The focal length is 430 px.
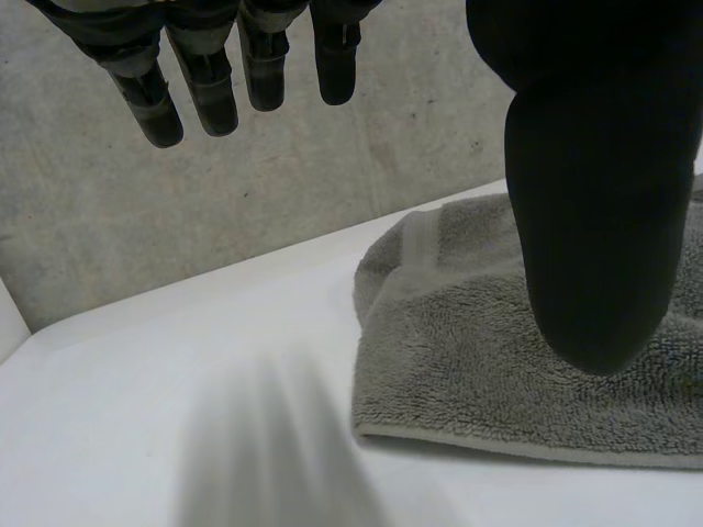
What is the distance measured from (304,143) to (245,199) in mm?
131

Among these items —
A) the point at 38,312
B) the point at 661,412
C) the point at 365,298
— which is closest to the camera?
the point at 661,412

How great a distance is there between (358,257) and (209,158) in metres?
0.284

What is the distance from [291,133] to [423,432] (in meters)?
0.572

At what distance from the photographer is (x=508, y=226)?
1.210 ft

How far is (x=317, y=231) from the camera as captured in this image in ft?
2.398

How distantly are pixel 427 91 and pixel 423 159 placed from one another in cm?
11.3

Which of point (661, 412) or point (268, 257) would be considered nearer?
point (661, 412)

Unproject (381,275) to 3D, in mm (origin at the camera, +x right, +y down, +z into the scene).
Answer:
(26, 7, 391)

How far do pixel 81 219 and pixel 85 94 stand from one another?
17.2cm

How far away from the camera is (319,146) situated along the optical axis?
2.295 ft

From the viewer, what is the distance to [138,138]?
619 mm

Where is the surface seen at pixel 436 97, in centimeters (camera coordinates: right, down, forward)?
(14.5, -29.3, 73.9)

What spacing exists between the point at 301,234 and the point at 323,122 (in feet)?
0.607

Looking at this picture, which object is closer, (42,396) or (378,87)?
(42,396)

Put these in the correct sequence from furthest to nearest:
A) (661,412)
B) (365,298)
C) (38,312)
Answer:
(38,312) → (365,298) → (661,412)

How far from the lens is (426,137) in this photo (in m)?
0.752

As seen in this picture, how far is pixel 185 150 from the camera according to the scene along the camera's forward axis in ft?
2.104

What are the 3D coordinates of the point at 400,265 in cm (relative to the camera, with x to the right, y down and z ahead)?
(4.4, -0.2, 39.5)

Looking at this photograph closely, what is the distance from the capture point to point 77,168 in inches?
23.81

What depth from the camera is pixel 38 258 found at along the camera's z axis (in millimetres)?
616

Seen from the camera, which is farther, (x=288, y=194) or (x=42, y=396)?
(x=288, y=194)

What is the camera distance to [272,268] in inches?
24.42
